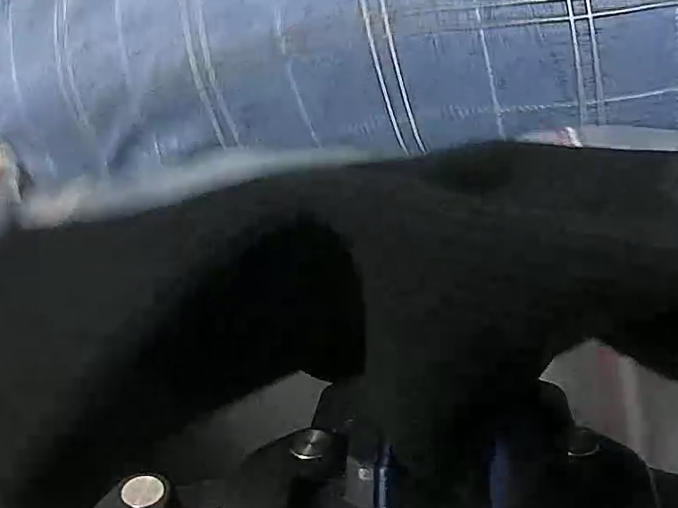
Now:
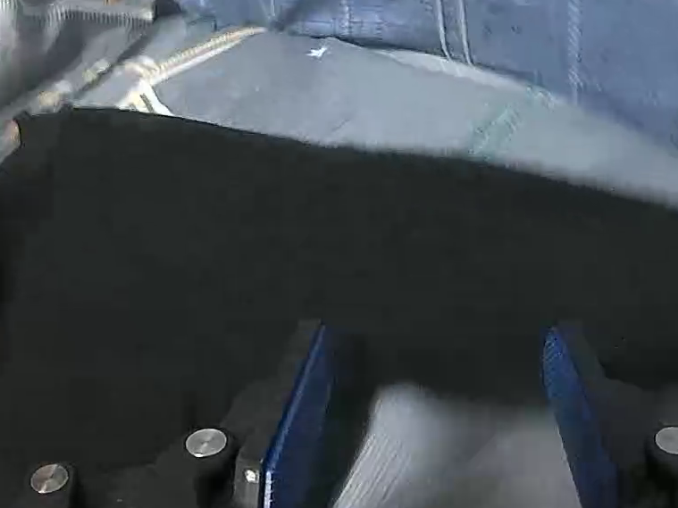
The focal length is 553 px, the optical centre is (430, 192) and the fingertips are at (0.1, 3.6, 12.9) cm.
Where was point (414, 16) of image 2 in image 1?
[200, 131]
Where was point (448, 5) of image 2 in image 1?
[219, 117]
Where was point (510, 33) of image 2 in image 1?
[262, 122]
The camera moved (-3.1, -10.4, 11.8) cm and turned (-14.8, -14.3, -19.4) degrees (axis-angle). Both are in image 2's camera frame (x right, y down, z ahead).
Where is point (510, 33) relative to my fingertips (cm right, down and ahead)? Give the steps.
In image 1: (262, 122)
Lens distortion: small
Without the rotation = (262, 122) rotated by (14.8, 14.3, 19.4) degrees = (454, -56)
Parallax in y = -56 − 33 = -89 px
Pixels from centre = -56 − 192 = -248 px
Depth = (focal length × move down − pixels from centre × move ahead) / parallax = (553 × (-10.4) − (-248) × 11.8) / (-89) = (-5751.2 − (-2926.4)) / (-89) = -2824.8 / (-89) = 31.7 cm
Right of the camera ≈ 4.8 cm
Down from the camera ≈ -9.5 cm
From the fingertips = (right, down, depth) − fingertips = (4.8, -9.5, 31.7) − (0.1, 3.6, 12.9) = (4.7, -13.1, 18.8) cm
Between the fingers? no
